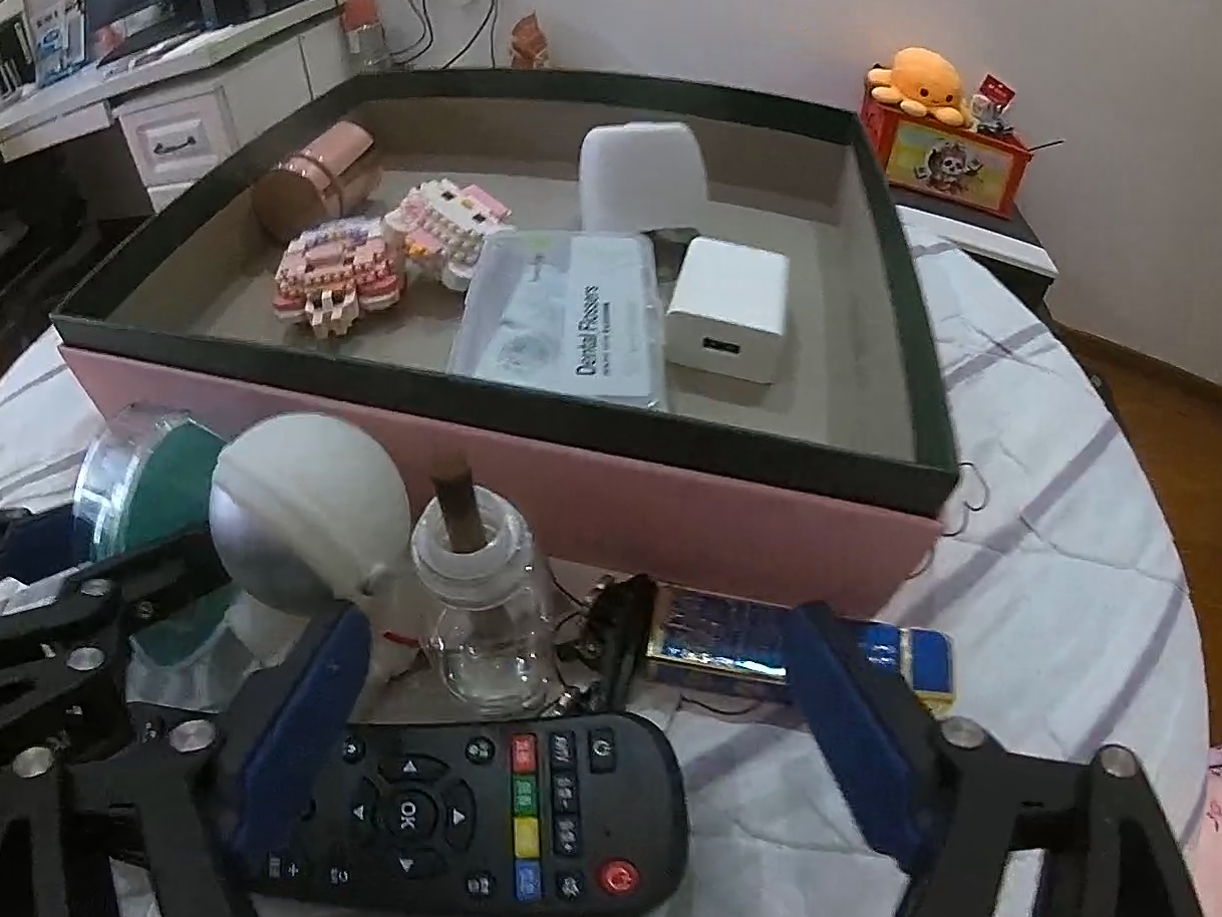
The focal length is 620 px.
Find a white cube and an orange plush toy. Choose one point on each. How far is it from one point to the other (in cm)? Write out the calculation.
White cube: pixel (725, 314), depth ~ 19.3 cm
Orange plush toy: pixel (921, 79), depth ~ 83.4 cm
Offset in the image plane ~ 84.4 cm
Depth offset = 83.4 - 19.3 = 64.1 cm
Distance = sqrt(offset in the image plane**2 + depth offset**2) = sqrt(84.4**2 + 64.1**2) = 106.0 cm
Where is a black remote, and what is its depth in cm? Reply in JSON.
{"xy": [514, 817], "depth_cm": 10.5}
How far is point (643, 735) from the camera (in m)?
0.116
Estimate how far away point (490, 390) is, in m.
0.128
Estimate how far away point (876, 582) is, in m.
0.136
